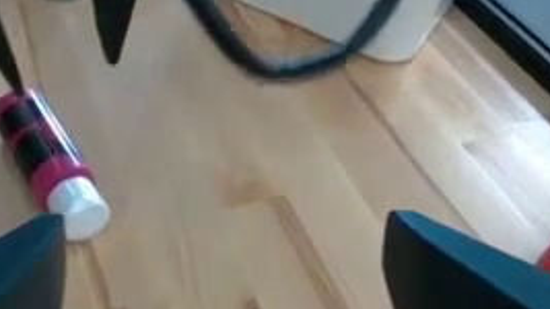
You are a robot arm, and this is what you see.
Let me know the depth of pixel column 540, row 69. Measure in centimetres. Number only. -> 51.9
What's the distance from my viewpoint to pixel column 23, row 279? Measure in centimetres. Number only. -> 8.0
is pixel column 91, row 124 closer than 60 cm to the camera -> yes
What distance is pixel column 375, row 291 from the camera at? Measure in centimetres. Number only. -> 36.2
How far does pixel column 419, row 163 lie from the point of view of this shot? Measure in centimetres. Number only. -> 43.7
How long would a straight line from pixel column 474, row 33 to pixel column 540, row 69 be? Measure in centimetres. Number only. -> 6.1
